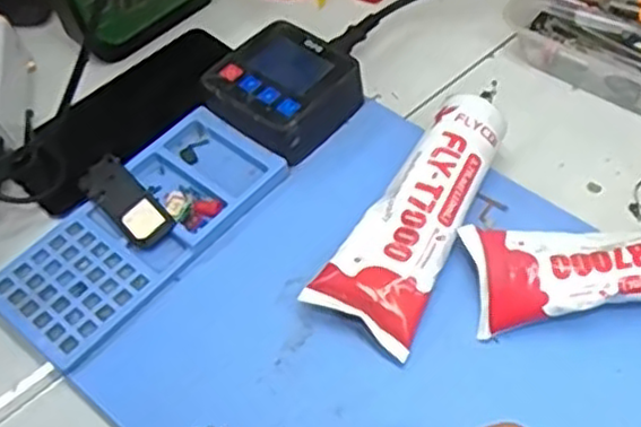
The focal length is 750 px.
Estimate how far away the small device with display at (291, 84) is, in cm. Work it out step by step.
Edges: (232, 51), (341, 125)
Real size ~ 7.6 cm
Apparent size = sqrt((341 - 232)**2 + (125 - 51)**2) = 132 px
Depth = focal length * real size / apparent size = 750 * 7.6 / 132 = 43.2 cm
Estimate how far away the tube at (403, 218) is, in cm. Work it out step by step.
Edges: (496, 81), (353, 316)
Real size ~ 14.0 cm
Apparent size = sqrt((496 - 353)**2 + (316 - 81)**2) = 275 px
Depth = focal length * real size / apparent size = 750 * 14.0 / 275 = 38.2 cm
